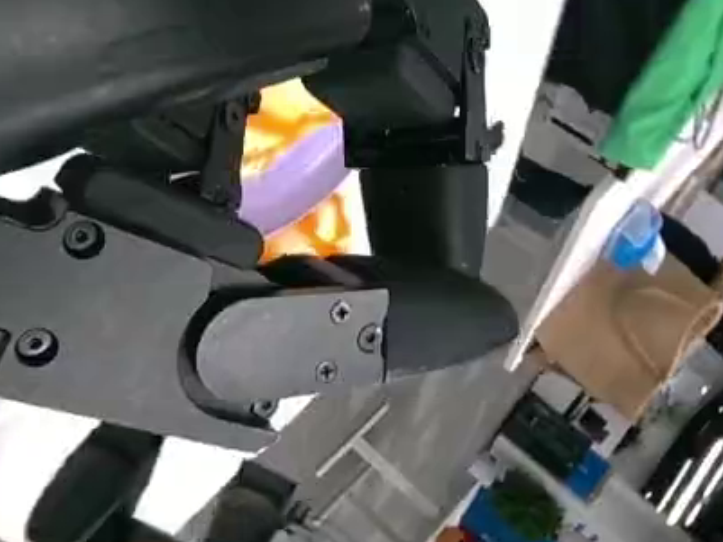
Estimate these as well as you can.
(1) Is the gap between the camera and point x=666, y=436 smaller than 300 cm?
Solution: no
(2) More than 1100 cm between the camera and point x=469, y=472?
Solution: no
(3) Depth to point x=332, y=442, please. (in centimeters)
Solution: about 336.0 cm
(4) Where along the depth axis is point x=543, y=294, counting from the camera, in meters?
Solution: about 1.217 m
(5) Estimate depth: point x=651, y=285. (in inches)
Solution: about 52.0 in
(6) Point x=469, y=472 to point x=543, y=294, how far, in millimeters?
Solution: about 5047 mm
